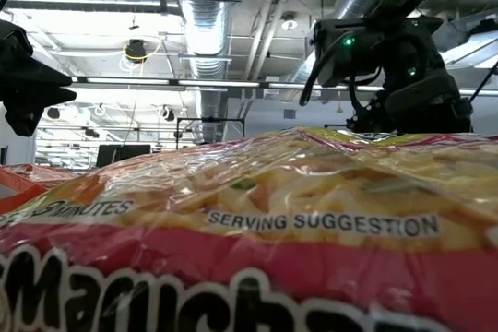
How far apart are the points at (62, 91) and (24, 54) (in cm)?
5.8
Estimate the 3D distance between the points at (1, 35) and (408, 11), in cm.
50.2
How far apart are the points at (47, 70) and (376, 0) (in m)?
0.412
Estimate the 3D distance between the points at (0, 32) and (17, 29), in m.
0.022
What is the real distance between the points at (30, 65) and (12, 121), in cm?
9.5
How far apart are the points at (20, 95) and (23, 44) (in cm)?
8.3
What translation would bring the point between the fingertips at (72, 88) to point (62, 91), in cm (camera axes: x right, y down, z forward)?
-1.7, 0.3, 0.7
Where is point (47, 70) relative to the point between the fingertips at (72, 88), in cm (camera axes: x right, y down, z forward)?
-2.1, -1.6, -2.1
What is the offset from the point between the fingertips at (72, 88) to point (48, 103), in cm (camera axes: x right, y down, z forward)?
-3.4, 1.9, 0.5
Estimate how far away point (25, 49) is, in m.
0.429
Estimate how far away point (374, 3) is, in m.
0.368
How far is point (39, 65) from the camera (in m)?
0.372
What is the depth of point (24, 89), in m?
0.401
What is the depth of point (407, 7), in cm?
34.7
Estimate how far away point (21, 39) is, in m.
0.415
